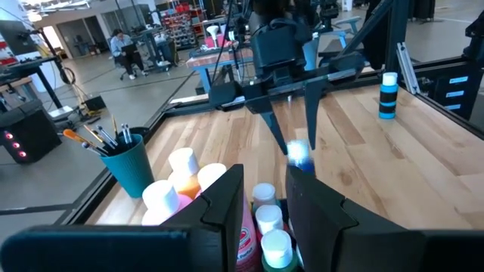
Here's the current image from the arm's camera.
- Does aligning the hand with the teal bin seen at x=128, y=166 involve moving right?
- No.
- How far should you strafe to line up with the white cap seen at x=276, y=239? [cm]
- Right 1.9 centimeters.
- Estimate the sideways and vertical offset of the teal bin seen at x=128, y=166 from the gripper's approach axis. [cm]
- Left 21.7 centimeters; down 14.3 centimeters.
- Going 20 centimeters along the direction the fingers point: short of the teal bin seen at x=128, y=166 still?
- Yes.
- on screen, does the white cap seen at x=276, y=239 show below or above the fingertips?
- Below.
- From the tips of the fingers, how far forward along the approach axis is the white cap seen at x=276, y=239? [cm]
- 7.9 centimeters.
